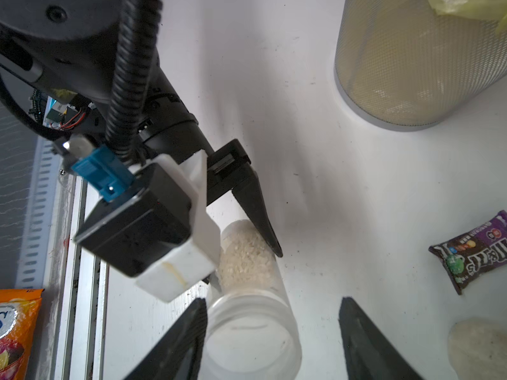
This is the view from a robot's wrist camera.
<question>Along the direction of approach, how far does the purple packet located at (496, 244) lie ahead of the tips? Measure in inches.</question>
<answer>Around 6.1 inches to go.</answer>
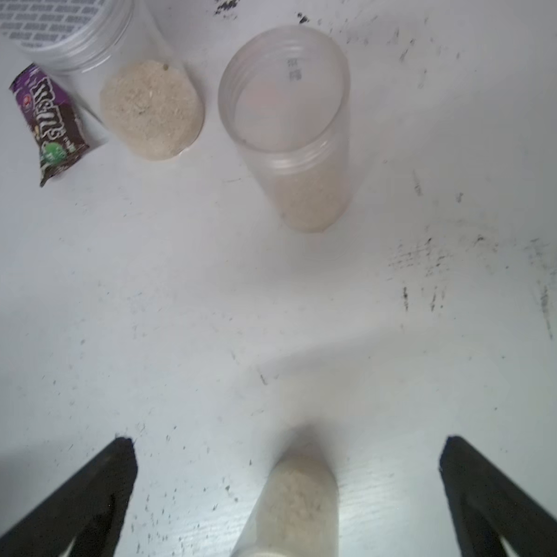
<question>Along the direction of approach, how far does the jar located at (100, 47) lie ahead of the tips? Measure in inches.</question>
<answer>Around 6.2 inches to go.</answer>
